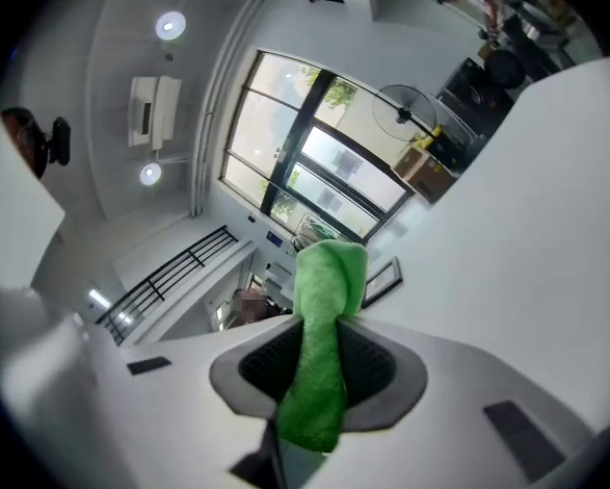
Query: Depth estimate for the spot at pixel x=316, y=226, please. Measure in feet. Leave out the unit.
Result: 10.3
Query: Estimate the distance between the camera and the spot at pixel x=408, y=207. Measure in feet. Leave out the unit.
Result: 7.8
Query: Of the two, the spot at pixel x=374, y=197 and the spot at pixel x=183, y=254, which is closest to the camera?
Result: spot at pixel x=374, y=197
